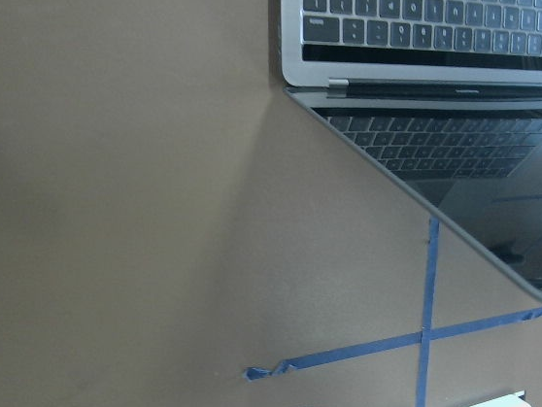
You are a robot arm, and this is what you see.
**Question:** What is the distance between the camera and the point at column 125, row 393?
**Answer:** Approx. 11.5 inches

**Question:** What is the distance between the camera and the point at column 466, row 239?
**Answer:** Approx. 5.9 inches

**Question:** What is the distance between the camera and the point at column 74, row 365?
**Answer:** Approx. 10.9 inches

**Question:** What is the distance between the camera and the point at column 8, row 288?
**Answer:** Approx. 10.1 inches

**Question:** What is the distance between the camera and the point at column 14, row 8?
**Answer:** Approx. 9.2 inches

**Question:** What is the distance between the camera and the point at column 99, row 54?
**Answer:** Approx. 9.9 inches

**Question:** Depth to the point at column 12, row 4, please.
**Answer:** Approx. 9.2 inches

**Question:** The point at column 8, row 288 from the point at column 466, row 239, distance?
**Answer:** Approx. 9.4 inches

